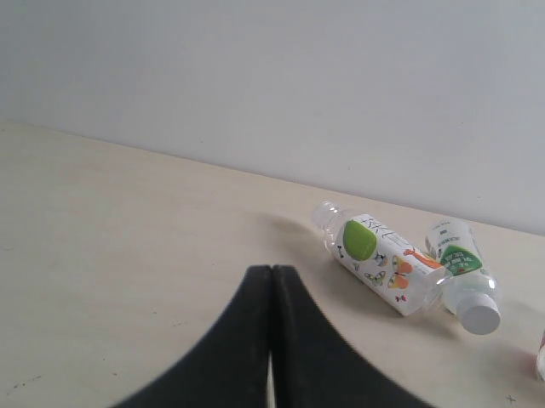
* **measured depth of the green-and-orange-labelled bottle at <383, 264>:** 46 cm
* **camera depth of the spot at <169, 200>:** 58 cm
* **the plain grey wall at <256, 85> depth beyond the white-capped bottle at <460, 268>:** 21 cm
* **the spot at <107, 277> depth from viewpoint:** 42 cm
